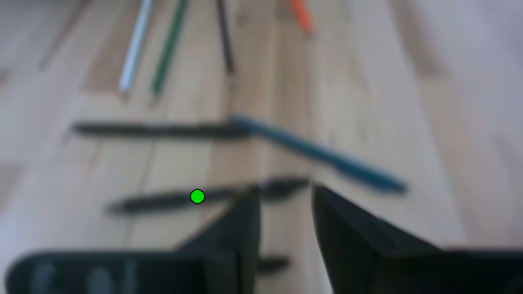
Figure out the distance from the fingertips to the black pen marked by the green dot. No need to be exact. 9 centimeters.
